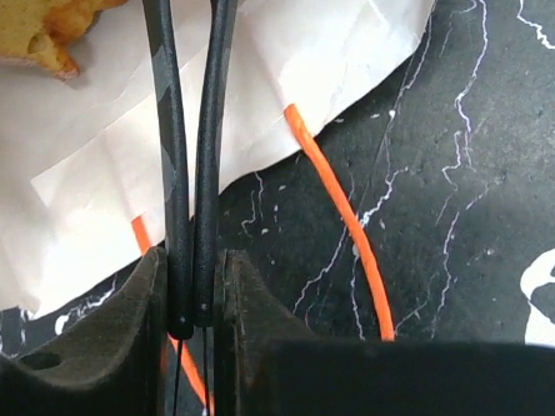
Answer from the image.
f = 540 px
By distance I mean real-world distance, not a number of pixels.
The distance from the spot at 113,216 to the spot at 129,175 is 18 mm.
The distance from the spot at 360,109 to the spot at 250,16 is 52 mm.
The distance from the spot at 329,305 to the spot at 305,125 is 62 mm.
